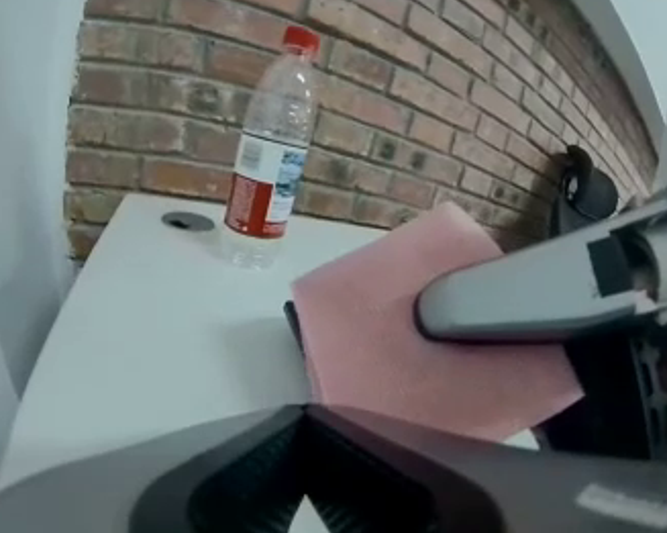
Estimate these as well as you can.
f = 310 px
Depth estimate for the spot at x=180, y=88, please.
=> Around 35.7 centimetres.
The spot at x=386, y=346 is less than 8 centimetres from camera, true? Return a boolean.
=> False
The spot at x=576, y=319 or the spot at x=376, y=15: which one is nearer the camera?
=> The spot at x=576, y=319 is closer.
Please tell me the depth of the spot at x=94, y=135 as seen from the camera.
=> Somewhere near 33.1 centimetres.
